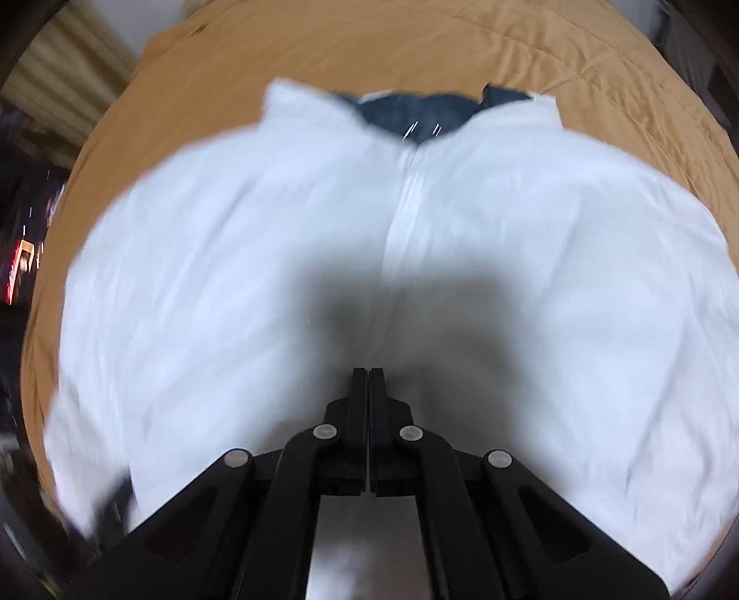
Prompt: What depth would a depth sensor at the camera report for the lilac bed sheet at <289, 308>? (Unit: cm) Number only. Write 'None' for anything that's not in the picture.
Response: None

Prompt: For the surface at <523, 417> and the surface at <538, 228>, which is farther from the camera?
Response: surface at <538, 228>

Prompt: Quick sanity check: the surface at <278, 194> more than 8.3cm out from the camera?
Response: Yes.

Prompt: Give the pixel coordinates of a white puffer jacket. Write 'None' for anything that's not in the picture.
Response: <230, 258>

